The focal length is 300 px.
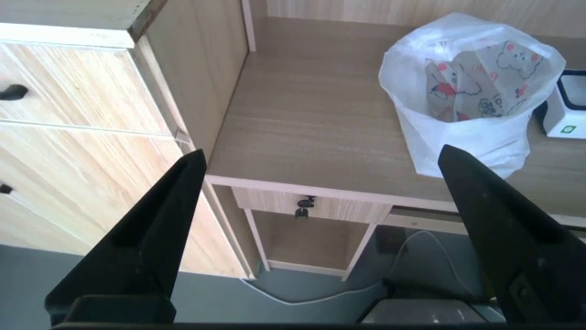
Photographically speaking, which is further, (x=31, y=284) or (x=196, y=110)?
(x=31, y=284)

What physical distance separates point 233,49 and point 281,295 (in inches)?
32.47

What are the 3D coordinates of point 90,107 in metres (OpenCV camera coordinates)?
(-0.245, -0.079, 0.368)

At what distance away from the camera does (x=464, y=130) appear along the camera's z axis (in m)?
0.414

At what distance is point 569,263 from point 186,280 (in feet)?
3.854

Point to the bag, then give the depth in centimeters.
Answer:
(467, 92), 59.0 centimeters

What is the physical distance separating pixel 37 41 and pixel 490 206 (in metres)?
0.392

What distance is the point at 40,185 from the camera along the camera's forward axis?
0.580 metres

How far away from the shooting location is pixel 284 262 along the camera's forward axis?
39.55 inches

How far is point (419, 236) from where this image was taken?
1.178 metres

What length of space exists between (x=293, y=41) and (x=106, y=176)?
473 millimetres

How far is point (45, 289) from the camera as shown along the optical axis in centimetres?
113.3

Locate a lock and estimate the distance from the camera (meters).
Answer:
[302, 206], 0.520 meters

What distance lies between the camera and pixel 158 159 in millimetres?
446

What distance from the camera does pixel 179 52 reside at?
0.367 metres

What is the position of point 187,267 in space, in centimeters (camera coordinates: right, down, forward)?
(-33.2, 29.8, 96.5)

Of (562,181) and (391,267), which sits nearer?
(562,181)

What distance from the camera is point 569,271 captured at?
0.236 ft

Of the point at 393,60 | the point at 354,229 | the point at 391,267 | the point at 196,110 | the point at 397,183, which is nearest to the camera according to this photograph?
the point at 196,110
